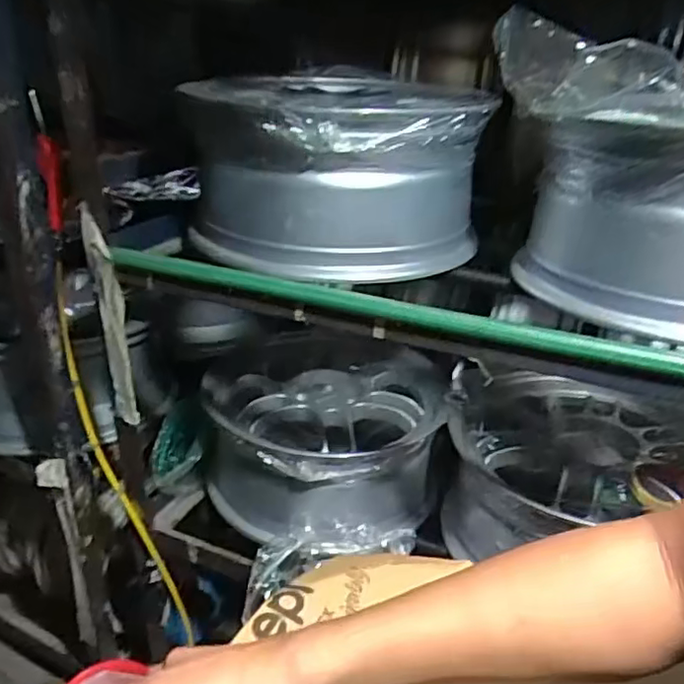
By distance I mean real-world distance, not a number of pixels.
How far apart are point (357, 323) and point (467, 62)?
731 millimetres

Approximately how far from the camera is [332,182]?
0.80 metres

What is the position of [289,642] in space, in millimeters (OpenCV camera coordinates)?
(-32, 186, 374)

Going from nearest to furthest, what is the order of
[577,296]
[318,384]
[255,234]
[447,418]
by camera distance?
[577,296] < [255,234] < [447,418] < [318,384]

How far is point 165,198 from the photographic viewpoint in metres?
2.44

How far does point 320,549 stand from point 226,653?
701 mm

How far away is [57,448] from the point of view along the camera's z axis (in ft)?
3.62

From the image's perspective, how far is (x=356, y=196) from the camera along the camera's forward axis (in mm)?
831

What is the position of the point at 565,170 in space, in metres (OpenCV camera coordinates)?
(0.264, -0.203, 0.752)

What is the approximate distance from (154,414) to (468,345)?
91.1 cm

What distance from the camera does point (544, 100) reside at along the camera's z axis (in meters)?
0.77

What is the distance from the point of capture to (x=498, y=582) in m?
0.39

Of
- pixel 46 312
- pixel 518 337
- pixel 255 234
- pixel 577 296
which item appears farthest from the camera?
pixel 46 312

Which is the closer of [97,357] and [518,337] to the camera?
[518,337]

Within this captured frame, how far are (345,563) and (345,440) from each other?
570 millimetres

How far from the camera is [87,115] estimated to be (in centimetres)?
78.2

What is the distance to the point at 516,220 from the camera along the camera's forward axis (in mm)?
1640

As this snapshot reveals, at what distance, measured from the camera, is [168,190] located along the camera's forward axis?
2447 millimetres

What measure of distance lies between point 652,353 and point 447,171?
391 millimetres

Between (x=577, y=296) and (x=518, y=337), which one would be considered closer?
(x=518, y=337)

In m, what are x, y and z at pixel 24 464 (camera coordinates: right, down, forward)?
(-0.637, 0.245, 1.203)

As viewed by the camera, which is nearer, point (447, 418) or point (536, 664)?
point (536, 664)

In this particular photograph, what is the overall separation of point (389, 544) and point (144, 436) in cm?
60.4
